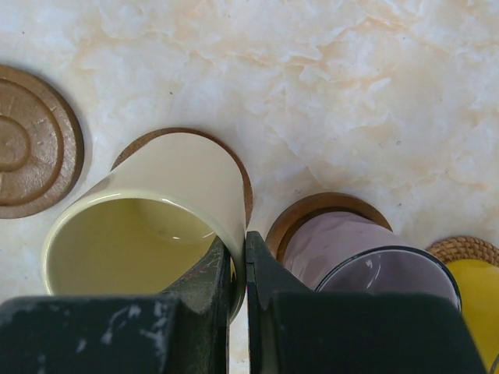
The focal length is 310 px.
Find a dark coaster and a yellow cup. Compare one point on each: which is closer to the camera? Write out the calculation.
Dark coaster: pixel (314, 206), depth ≈ 23.7 cm
Yellow cup: pixel (151, 218), depth ≈ 18.1 cm
Depths: 18.1 < 23.7
Closer to the camera: yellow cup
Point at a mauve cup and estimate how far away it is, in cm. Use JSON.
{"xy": [337, 251], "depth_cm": 17.0}
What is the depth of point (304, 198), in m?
0.245
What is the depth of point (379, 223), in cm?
24.1
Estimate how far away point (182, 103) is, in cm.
22.5
